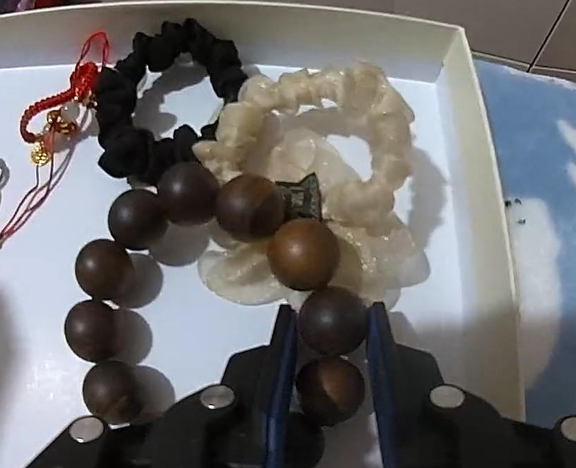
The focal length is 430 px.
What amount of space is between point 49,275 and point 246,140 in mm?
87

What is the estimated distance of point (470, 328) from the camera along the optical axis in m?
0.130

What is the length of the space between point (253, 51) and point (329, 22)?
3.4 cm

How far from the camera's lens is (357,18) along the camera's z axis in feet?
0.481

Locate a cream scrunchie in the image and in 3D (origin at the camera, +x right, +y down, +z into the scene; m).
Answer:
(342, 162), at (0.017, -0.023, 0.137)

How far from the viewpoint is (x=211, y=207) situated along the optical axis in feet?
0.401

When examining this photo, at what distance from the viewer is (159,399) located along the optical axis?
0.126m

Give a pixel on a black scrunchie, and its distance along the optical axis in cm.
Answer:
(166, 106), 16.5 cm

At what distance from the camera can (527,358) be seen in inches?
5.15

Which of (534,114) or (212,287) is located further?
(534,114)

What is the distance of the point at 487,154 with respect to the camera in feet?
0.407

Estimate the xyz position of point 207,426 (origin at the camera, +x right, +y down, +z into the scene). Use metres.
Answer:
(-0.015, 0.035, 0.072)

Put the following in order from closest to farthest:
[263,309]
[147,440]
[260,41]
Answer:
[147,440] < [263,309] < [260,41]

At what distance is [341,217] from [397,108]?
34mm

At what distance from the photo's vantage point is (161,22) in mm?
151

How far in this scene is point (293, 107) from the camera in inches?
5.60

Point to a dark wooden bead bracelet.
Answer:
[186, 193]

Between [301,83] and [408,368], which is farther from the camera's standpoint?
[301,83]

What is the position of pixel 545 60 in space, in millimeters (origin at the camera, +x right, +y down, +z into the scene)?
(680, -456, 934)

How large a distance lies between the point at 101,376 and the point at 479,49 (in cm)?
111.1
